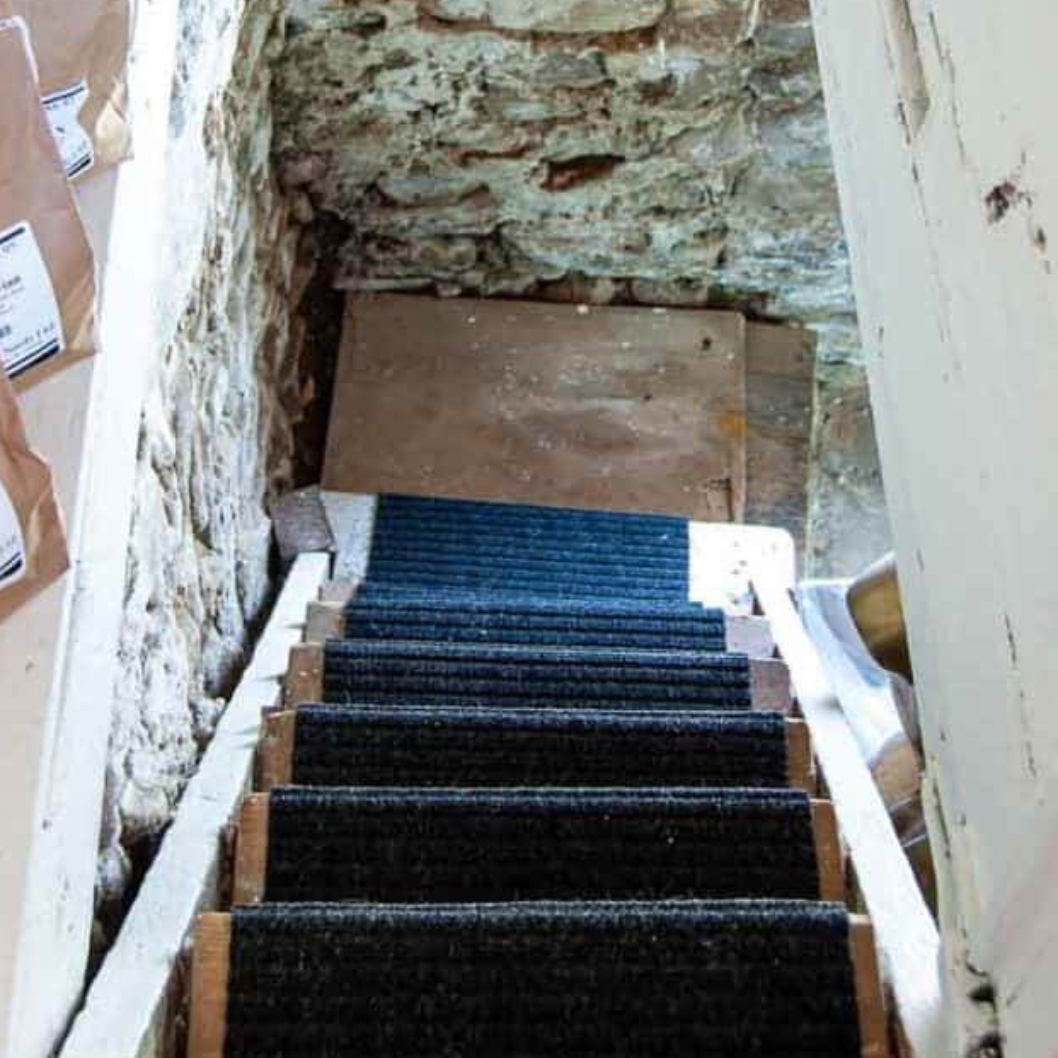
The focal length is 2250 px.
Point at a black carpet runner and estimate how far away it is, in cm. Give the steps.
Location: (535, 845)
Endpoints: (271, 845), (811, 845)
Size in the image = 811 - 271 = 540 px
True size ~ 58.8 cm
Depth = focal length * true size / size in the image = 2250 * 58.8 / 540 = 245.0 cm
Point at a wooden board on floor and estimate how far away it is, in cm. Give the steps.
Location: (542, 404)
Endpoints: (338, 391), (745, 418)
Size in the image = sqrt((745 - 338)**2 + (418 - 391)**2) = 408 px
True size ~ 73.5 cm
Depth = focal length * true size / size in the image = 2250 * 73.5 / 408 = 405.3 cm
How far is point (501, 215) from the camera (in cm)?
406.9
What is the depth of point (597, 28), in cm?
370.1
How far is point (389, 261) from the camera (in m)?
4.171
